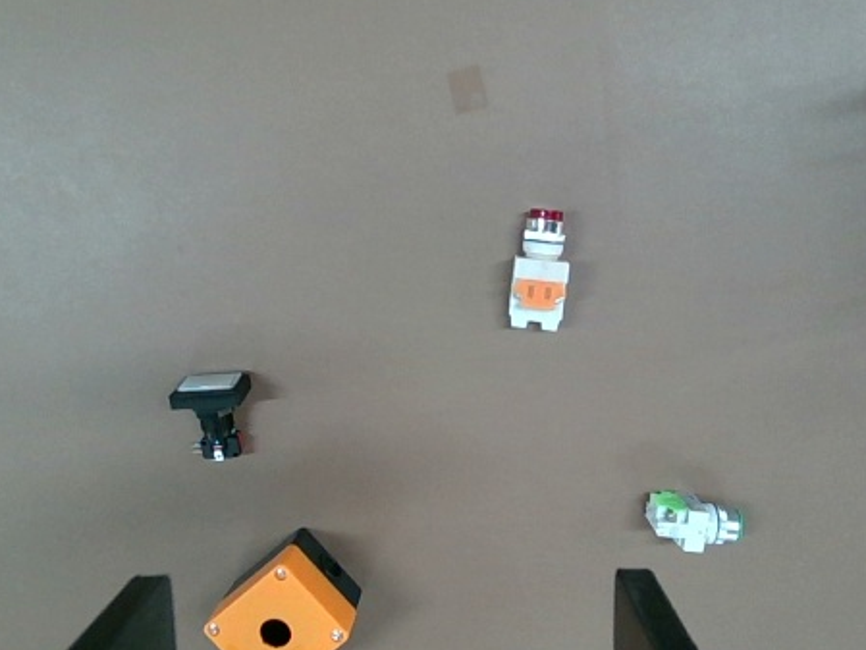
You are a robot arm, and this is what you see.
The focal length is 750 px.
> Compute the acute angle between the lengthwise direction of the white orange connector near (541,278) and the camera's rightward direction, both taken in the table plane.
83 deg
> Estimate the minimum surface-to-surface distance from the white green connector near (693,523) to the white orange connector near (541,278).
0.141 m
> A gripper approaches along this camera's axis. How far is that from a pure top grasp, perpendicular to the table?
10 deg
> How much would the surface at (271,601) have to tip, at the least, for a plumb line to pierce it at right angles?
5 deg
